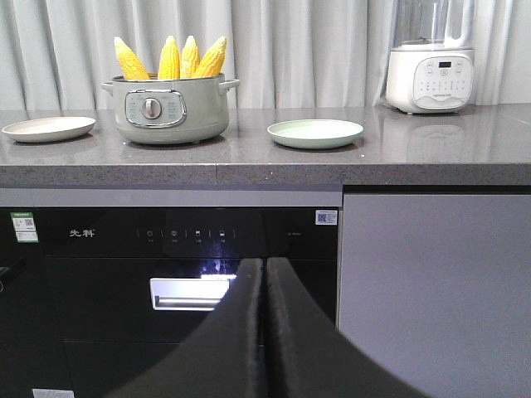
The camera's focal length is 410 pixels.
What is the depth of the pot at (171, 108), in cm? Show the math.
Real span ~ 23.1 cm
Edge pixels: (115, 110), (228, 108)
Span in pixels = sqrt((228 - 115)**2 + (110 - 108)**2) = 113 px
Depth = focal length * real span / span in pixels = 410 * 23.1 / 113 = 83.8 cm
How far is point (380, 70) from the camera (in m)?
1.25
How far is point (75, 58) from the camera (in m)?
1.33
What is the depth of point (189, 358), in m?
0.07
